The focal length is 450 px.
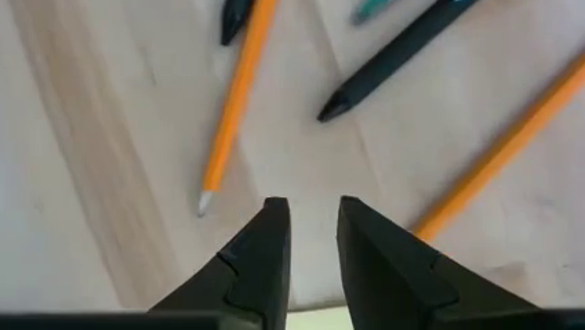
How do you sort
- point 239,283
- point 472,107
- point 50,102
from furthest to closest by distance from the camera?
point 50,102, point 472,107, point 239,283

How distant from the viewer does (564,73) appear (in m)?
0.163

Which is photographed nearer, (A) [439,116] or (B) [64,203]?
(A) [439,116]

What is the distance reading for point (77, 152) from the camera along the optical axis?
0.191 meters

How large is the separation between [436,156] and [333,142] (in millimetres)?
40

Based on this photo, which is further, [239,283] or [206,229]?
[206,229]

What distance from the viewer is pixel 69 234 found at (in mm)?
197

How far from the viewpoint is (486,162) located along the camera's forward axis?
0.170m

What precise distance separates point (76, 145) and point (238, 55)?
8.1 centimetres

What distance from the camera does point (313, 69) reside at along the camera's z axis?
174 mm

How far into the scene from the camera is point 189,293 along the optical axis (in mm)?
63

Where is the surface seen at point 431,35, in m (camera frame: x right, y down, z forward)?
(0.050, -0.047, 0.162)

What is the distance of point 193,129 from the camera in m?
0.183

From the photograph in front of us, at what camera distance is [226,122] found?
0.584 ft

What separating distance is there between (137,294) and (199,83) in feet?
0.314

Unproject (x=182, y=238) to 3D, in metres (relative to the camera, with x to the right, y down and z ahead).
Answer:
(-0.046, 0.031, 0.190)

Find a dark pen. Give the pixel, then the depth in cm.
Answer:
(455, 11), 15.9 cm

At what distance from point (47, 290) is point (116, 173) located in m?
0.065
